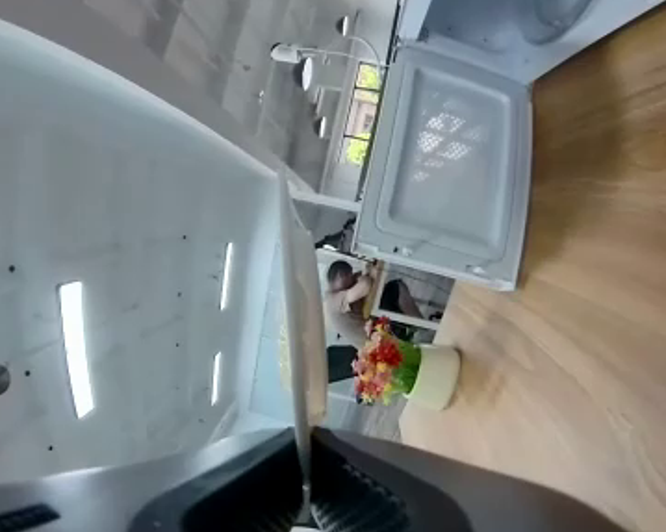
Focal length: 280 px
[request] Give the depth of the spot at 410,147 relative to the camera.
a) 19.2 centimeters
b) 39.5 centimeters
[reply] b) 39.5 centimeters
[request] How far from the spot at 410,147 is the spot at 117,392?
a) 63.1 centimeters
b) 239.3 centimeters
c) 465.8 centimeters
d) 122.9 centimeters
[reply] c) 465.8 centimeters
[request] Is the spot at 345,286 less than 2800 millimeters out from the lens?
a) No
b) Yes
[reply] b) Yes
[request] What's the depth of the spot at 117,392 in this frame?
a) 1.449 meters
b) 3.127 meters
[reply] b) 3.127 meters
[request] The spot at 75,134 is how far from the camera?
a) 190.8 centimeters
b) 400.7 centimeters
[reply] a) 190.8 centimeters
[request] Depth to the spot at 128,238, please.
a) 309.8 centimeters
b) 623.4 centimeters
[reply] a) 309.8 centimeters
